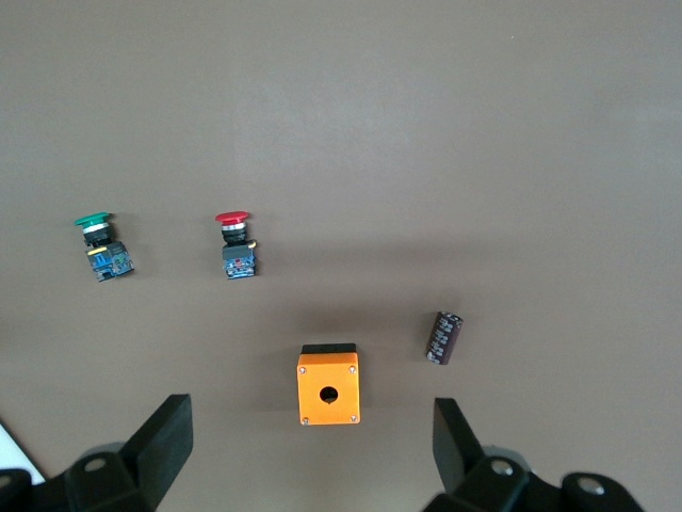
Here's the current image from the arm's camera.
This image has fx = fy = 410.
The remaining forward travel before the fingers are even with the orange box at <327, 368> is 0.310 metres.
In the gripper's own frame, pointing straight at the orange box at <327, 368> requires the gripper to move down.
